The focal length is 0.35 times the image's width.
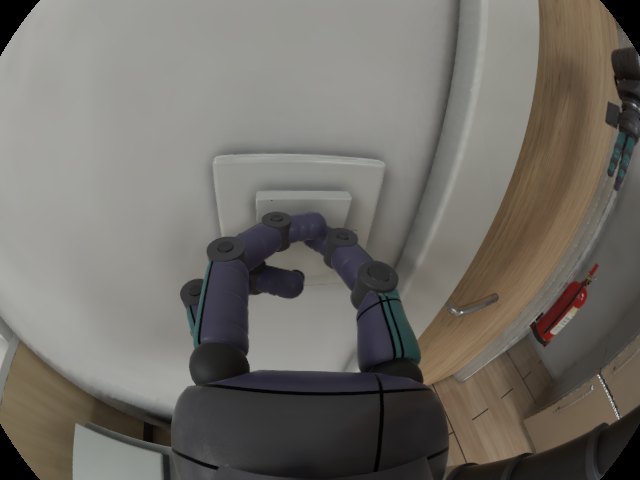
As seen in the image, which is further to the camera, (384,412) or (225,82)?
(225,82)

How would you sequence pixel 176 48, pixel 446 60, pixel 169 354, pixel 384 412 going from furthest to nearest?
pixel 169 354
pixel 446 60
pixel 176 48
pixel 384 412

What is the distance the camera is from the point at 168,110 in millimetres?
74

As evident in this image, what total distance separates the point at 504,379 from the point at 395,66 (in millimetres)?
1901

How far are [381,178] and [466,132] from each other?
5.4cm

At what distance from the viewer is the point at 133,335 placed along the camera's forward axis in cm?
16.1

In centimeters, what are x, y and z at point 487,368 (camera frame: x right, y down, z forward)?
(118.7, 91.1, 107.2)

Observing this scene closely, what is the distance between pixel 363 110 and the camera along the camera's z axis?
9.5 cm

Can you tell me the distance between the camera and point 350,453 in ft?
0.06

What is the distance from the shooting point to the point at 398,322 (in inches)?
2.02

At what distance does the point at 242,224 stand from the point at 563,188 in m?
0.59

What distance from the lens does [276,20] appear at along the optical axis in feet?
0.20

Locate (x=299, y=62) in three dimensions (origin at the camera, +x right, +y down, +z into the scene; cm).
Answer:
(-0.9, -7.9, 7.6)

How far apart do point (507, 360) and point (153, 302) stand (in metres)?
2.04

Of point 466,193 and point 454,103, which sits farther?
point 466,193

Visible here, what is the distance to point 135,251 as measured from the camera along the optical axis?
4.38 inches

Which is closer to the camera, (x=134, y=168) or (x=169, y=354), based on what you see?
(x=134, y=168)

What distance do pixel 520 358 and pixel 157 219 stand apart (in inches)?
86.52

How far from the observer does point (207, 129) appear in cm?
8.5

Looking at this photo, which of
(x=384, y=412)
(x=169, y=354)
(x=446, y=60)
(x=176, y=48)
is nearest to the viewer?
(x=384, y=412)

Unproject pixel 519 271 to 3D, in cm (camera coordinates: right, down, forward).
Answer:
(49.5, 7.8, 39.1)

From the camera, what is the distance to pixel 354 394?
2.9 cm

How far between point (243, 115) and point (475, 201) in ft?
0.46
